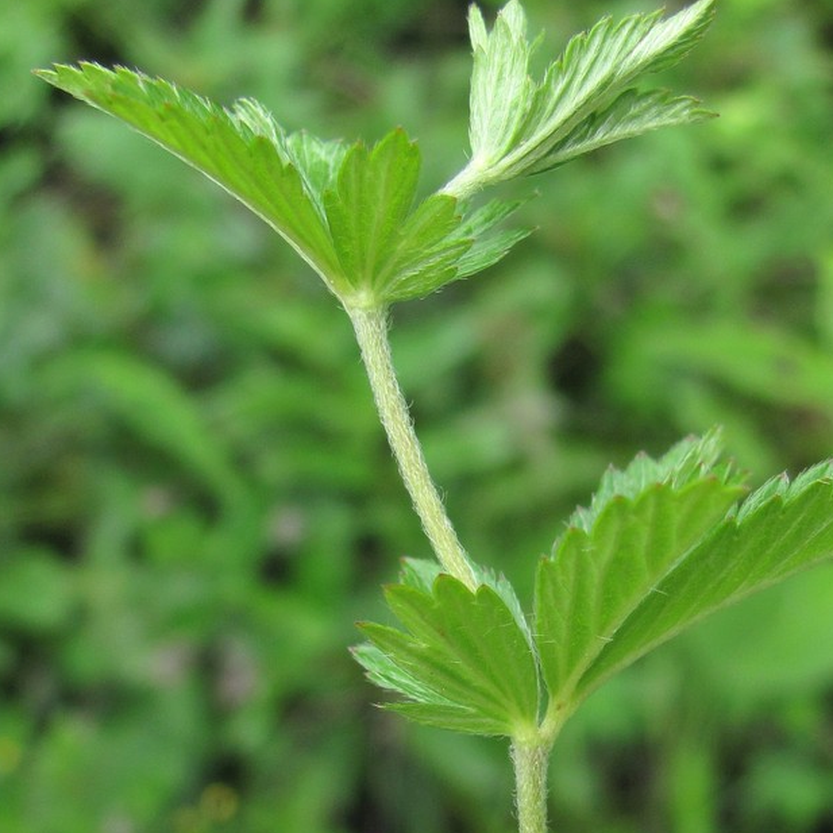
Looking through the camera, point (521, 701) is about 132 mm away.
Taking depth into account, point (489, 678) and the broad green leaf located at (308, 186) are 31 mm apart.
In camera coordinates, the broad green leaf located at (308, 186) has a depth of 129 mm.
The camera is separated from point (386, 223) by 128 mm.
